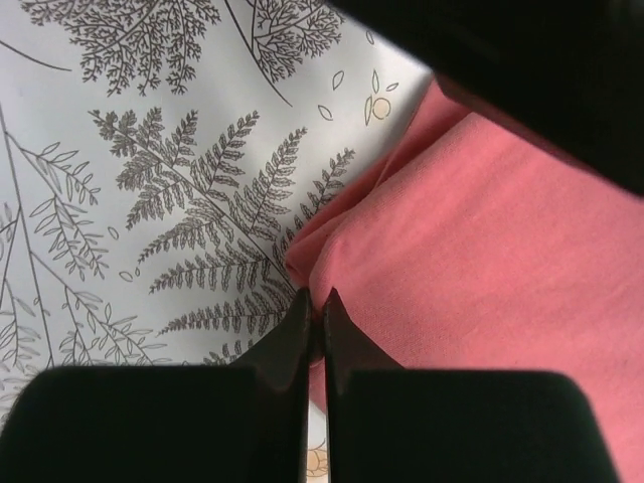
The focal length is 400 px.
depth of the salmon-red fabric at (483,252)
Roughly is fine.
0.16 m
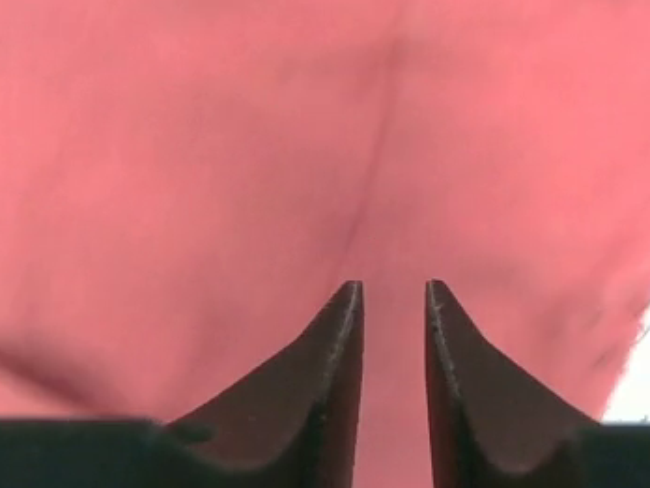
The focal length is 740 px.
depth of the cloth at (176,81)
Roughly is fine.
0.20 m
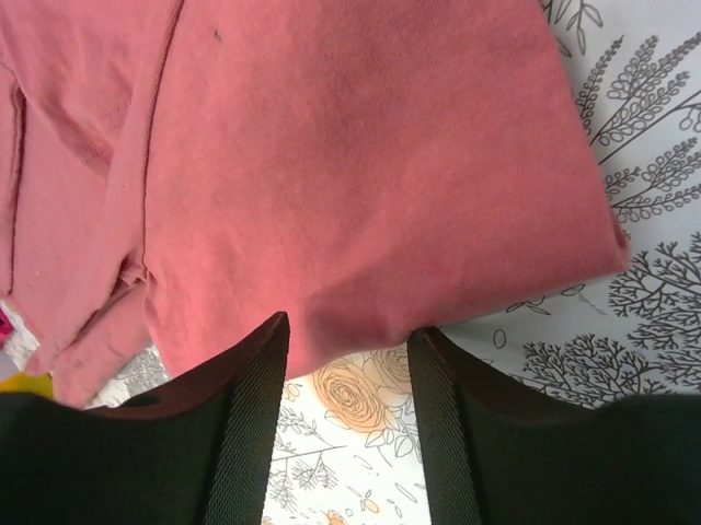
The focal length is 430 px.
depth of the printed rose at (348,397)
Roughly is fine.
0.20 m
